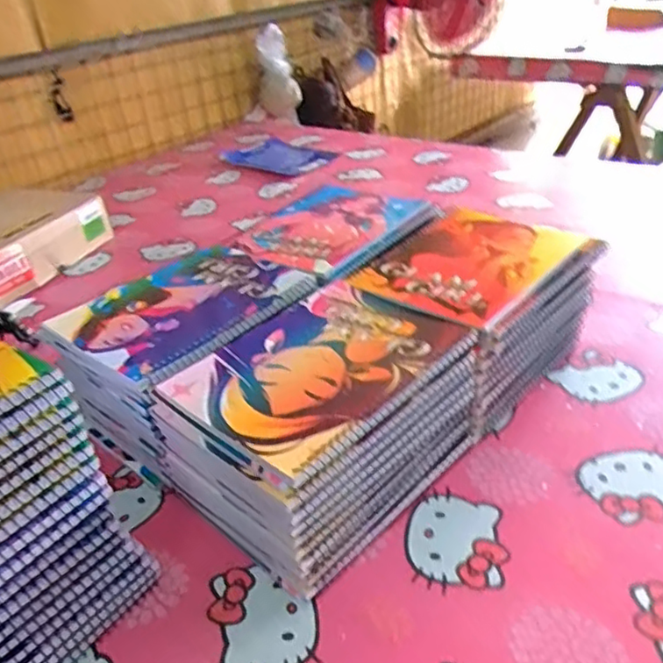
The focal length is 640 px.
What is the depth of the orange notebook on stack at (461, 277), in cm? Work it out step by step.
Opposite edges: (347, 282), (605, 246)
True size ~ 24.3 cm
Size in pixels = sqrt((605 - 347)**2 + (282 - 246)**2) = 260 px
Depth = focal length * true size / size in pixels = 640 * 24.3 / 260 = 59.8 cm
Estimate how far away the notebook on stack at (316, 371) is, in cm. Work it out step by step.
Opposite edges: (157, 389), (474, 333)
True size ~ 24.2 cm
Size in pixels = sqrt((474 - 157)**2 + (389 - 333)**2) = 322 px
Depth = focal length * true size / size in pixels = 640 * 24.2 / 322 = 48.1 cm
